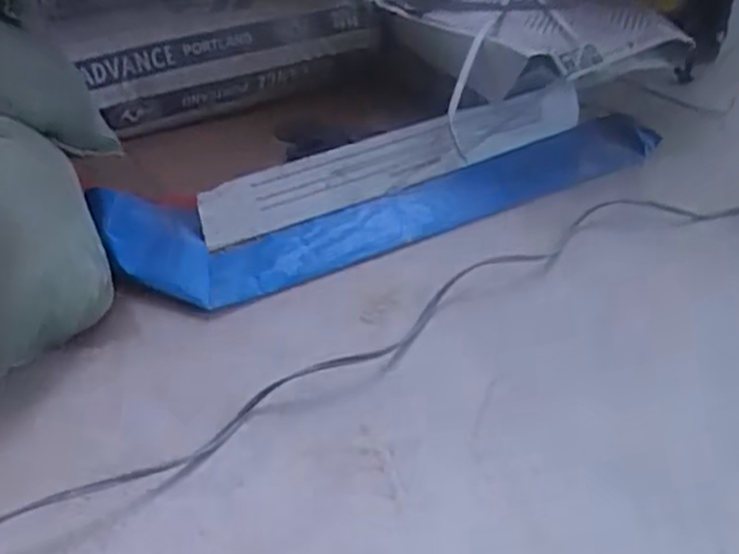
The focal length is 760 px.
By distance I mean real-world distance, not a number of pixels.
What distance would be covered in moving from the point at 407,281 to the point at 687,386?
29.3cm

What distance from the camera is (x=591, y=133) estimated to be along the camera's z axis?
104.6 cm

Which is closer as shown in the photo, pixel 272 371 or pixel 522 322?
pixel 272 371

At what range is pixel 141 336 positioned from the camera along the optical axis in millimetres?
745

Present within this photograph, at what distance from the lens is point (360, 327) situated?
30.17 inches

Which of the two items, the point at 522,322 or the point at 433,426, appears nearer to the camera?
the point at 433,426

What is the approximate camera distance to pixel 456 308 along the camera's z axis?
79.6 centimetres

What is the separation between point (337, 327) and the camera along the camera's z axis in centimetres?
76.2

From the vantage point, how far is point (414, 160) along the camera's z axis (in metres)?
0.948

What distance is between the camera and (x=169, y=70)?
3.066ft

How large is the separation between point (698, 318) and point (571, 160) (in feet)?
1.082

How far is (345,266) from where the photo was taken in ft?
2.754

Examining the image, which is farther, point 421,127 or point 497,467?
point 421,127

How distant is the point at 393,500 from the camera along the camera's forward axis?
0.603 metres

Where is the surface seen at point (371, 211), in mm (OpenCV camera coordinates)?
(2, -77, 902)

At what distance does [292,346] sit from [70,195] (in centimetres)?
25.6

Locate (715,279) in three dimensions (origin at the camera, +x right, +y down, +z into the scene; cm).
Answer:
(37.4, 0.2, 82.1)

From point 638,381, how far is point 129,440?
0.462 meters

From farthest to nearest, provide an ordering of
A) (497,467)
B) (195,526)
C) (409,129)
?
1. (409,129)
2. (497,467)
3. (195,526)

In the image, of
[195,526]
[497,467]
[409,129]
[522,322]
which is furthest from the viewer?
[409,129]

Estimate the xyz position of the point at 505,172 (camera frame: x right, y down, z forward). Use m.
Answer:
(0.185, -0.141, 1.031)

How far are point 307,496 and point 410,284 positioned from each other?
0.906 feet

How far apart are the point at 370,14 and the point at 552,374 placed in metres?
0.580
